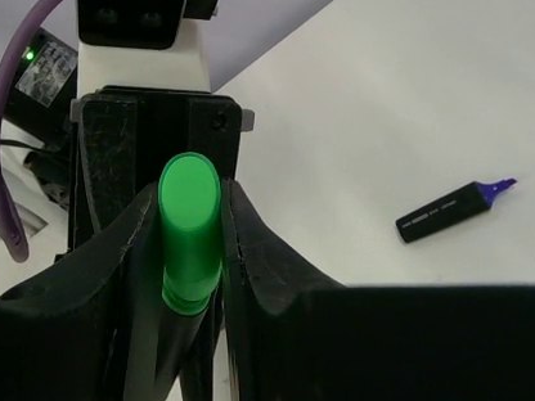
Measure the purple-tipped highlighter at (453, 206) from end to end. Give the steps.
Physical size: about 9.8 cm
Opposite edges: (399, 230), (515, 181)
Apparent size = sqrt((515 - 399)^2 + (230 - 181)^2) = 126 px
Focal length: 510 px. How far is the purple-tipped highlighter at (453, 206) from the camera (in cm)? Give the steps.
Distance from the camera = focal length * physical size / apparent size = 510 * 9.8 / 126 = 39.7 cm
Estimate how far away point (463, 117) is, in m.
0.468
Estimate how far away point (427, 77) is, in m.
0.523
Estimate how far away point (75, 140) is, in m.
0.217
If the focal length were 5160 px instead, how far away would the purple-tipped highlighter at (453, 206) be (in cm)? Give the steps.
Distance from the camera = focal length * physical size / apparent size = 5160 * 9.8 / 126 = 401.3 cm
